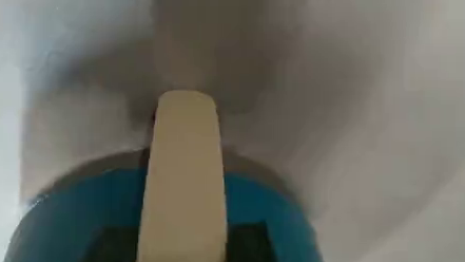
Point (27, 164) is 0 mm above the work surface.
